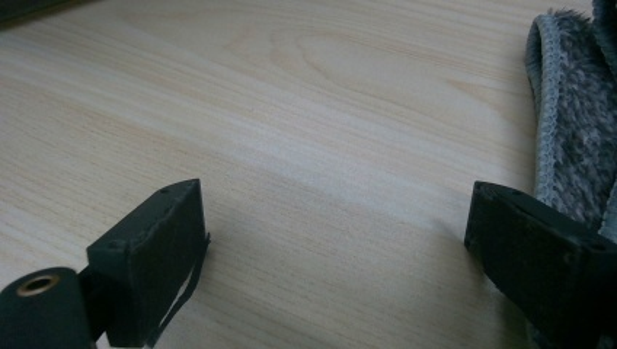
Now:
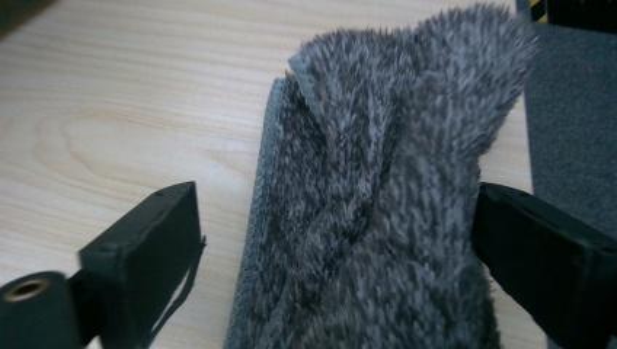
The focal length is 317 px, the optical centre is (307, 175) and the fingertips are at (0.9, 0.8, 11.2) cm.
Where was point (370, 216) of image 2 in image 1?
out of view
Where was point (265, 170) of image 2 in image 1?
[556, 90]
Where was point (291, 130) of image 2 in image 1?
[573, 60]
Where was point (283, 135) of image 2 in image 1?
[567, 64]
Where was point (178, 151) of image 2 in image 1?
[418, 77]
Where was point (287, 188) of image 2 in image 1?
[577, 113]
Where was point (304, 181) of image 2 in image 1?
[595, 110]
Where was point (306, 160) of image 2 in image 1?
[592, 91]
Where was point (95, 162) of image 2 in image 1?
[332, 73]
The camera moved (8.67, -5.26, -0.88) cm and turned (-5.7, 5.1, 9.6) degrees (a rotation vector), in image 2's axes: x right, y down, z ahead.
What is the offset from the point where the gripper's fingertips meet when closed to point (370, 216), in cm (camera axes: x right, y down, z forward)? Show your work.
In image 1: out of view, so can't triangulate
Depth by eye ≈ 8.9 cm
Right of the camera = (x − centre x) × depth / focal length = (370 − 307) × 8.9 / 317 = 1.8 cm
Down from the camera = (y − centre y) × depth / focal length = (216 − 175) × 8.9 / 317 = 1.2 cm
Offset = (right, down, depth) − fingertips = (1.8, 1.2, 8.9) − (0.9, 0.8, 11.2) = (0.9, 0.4, -2.3) cm
Would the fingertips close on that exact spot? yes
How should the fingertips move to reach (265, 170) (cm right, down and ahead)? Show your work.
In image 1: (556, 90)
Lens distortion: small
Corrected for the turn = (556, 90) rotated by (5.7, -5.1, -9.6) degrees = (502, 24)
Disparity in x = 502 − 265 = 237 px
Pixels from centre = 502 − 307 = 195 px
Depth = (focal length × move right − pixels from centre × move ahead) / disparity = (317 × 8.67 − 195 × (-0.88)) / 237 = (2748.39 − (-171.6)) / 237 = 2919.99 / 237 = 12.3 cm
Right of the camera = (x − centre x) × depth / focal length = (265 − 307) × 12.3 / 317 = -1.6 cm
Down from the camera = (y − centre y) × depth / focal length = (170 − 175) × 12.3 / 317 = -0.2 cm
Offset = (right, down, depth) − fingertips = (-1.6, -0.2, 12.3) − (0.9, 0.8, 11.2) = (-2.5, -1.0, 1.1) cm
Would the fingertips close on that exact spot? maybe
